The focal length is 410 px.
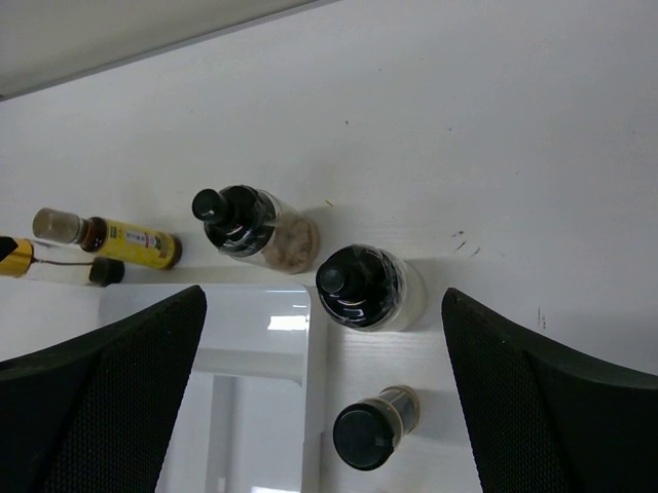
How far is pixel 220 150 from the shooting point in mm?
488

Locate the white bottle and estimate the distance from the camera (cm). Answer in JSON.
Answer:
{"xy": [367, 286], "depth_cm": 25.7}

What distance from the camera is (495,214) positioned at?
1.162 feet

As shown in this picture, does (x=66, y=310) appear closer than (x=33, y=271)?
No

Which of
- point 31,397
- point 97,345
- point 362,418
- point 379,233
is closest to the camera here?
point 31,397

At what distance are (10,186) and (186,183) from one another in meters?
0.368

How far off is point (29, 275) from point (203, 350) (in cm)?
19.4

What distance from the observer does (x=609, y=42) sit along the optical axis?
346mm

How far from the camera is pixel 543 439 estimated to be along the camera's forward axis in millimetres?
75

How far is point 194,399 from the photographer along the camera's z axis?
429mm

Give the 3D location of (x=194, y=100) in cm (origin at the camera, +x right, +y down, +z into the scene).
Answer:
(-18.7, -18.7, 52.2)

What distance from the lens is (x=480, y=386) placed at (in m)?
0.108

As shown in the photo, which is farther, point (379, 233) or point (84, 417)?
point (379, 233)

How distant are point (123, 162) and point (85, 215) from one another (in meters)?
0.093

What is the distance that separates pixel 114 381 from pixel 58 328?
558 millimetres

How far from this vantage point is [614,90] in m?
0.337

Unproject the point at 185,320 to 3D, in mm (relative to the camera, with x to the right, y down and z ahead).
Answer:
(-49, 25, 130)

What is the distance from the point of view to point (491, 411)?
10.0cm
